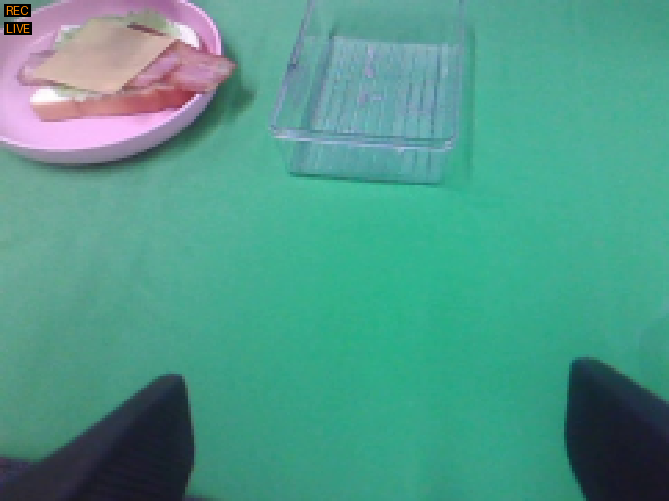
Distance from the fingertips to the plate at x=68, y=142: 449mm.
